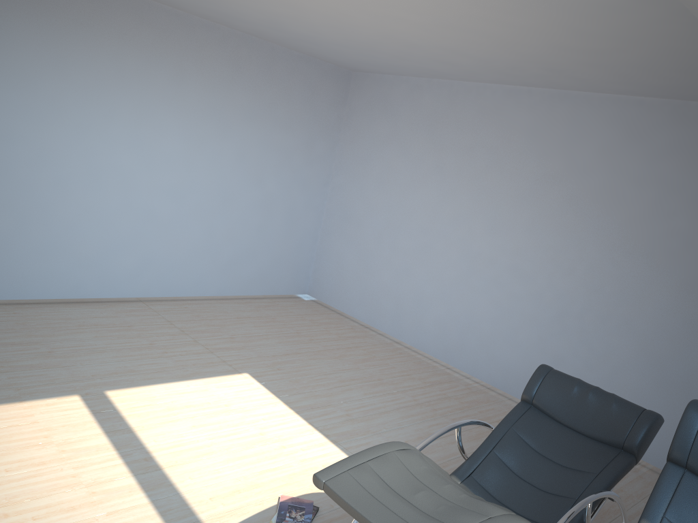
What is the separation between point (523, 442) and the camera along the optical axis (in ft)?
11.3

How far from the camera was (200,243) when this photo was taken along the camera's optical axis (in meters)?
6.66

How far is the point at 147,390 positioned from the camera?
4.39 m

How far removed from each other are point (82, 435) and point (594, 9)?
372 cm

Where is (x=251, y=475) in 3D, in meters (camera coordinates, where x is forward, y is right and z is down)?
(3.60, -0.58, 1.28)

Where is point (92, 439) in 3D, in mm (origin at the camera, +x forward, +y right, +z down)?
(3612, -1533, 1065)

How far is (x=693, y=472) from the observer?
2.57 metres

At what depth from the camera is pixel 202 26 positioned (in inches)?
236

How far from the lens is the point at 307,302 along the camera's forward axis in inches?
306

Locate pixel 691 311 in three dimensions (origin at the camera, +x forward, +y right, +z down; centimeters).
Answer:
(475, 269, 39)

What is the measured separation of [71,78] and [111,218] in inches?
52.6

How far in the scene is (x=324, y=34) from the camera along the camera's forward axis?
5.38 m

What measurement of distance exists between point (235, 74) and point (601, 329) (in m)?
4.40

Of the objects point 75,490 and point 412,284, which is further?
point 412,284

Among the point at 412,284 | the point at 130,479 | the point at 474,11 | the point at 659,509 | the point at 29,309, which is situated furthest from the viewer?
the point at 412,284

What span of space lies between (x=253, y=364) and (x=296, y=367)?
392 mm

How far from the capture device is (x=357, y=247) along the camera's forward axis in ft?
24.1

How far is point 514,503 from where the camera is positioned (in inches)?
125

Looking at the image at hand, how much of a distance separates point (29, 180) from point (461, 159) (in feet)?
13.5

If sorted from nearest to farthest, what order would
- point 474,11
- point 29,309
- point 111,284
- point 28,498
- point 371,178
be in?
point 28,498 < point 474,11 < point 29,309 < point 111,284 < point 371,178

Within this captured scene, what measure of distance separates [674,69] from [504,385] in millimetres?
3204

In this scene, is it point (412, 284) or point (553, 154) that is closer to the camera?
point (553, 154)

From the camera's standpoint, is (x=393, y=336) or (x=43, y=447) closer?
(x=43, y=447)
